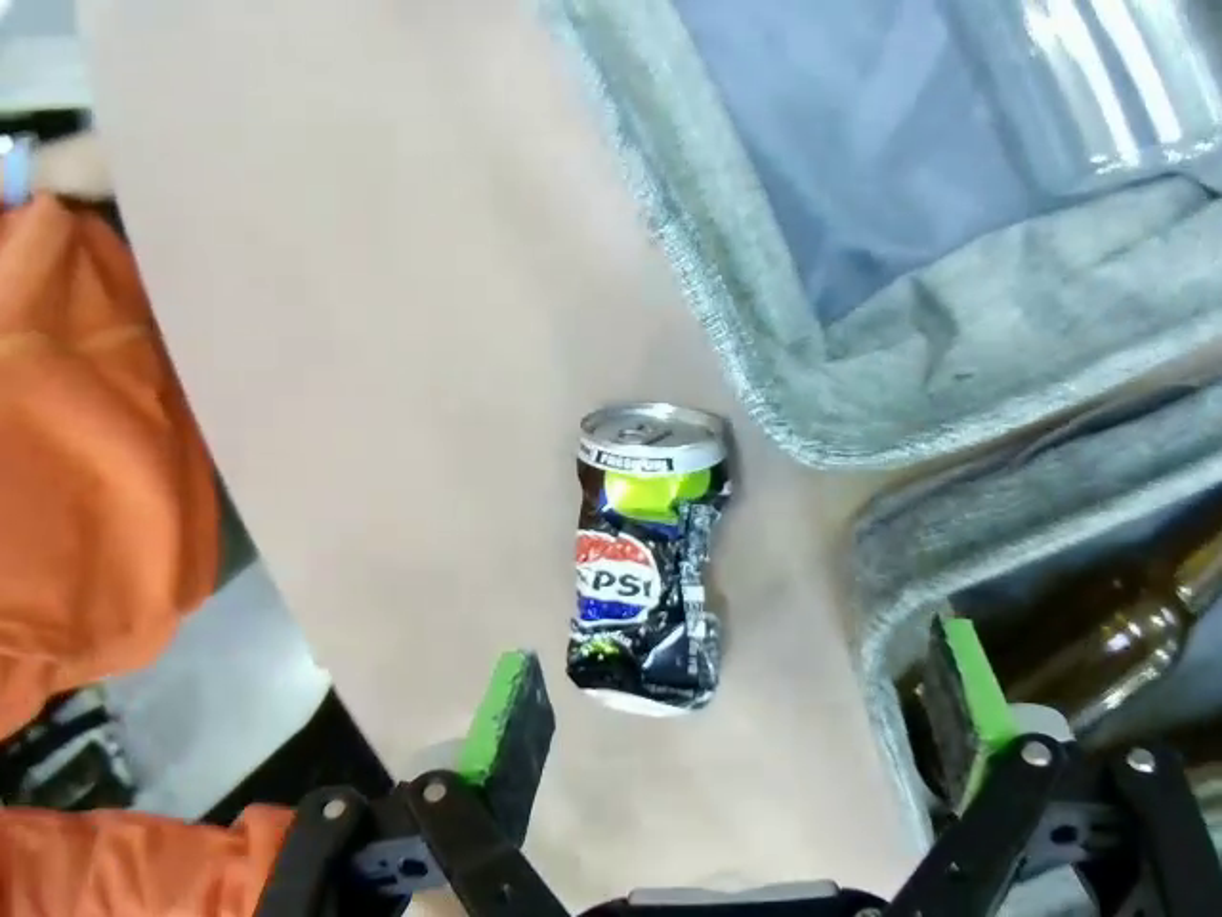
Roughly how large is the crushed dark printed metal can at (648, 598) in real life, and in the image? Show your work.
True span ≈ 12.7 cm
Edge pixels: (643, 713), (659, 404)
Span in pixels = sqrt((659 - 643)^2 + (713 - 404)^2) = 309 px
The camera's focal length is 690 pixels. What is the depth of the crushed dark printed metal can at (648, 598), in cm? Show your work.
Depth = focal length * true span / span in pixels = 690 * 12.7 / 309 = 28.4 cm
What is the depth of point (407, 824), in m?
0.092
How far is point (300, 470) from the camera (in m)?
0.358
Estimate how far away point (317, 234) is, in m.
0.307
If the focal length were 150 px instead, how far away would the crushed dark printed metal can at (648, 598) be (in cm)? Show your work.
Depth = focal length * true span / span in pixels = 150 * 12.7 / 309 = 6.2 cm
